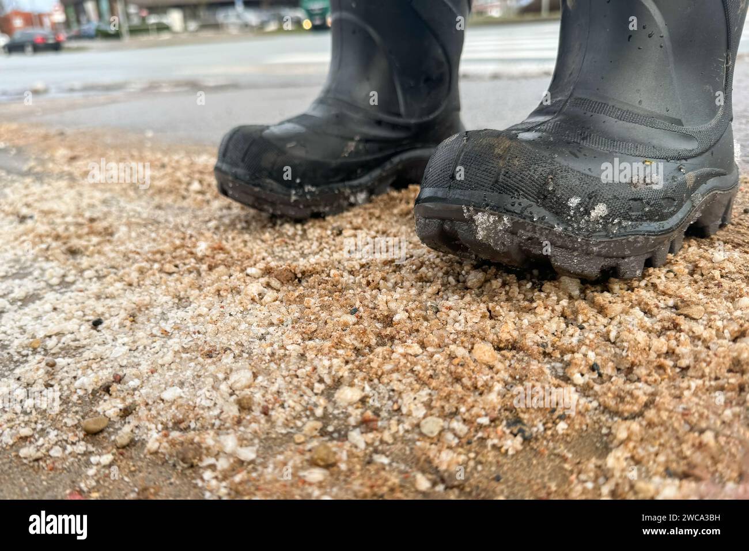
**Question:** Camera distance of the boot toe cap at [518, 181]? (in m) Digits only.
**Answer:** 0.533

**Question:** Camera distance of the boot sole at [560, 245]? (in m) Digits only.
**Answer:** 0.530

**Question:** Camera distance of the spot at [189, 290]? (in m) Digits only.
**Answer:** 0.643

**Question:** Camera distance of the spot at [96, 331]? (in m) Digits only.
**Answer:** 0.592

**Question:** Camera distance of the spot at [483, 338]? (in m) Digits only.
**Answer:** 0.535

**Question:** Camera distance of the spot at [74, 384]? (in m) Digits only.
**Answer:** 0.533

**Question:** Measure the spot at [74, 384] to the boot toe cap at [518, 181], straight line. (in m) Digits only.
**Answer:** 0.308

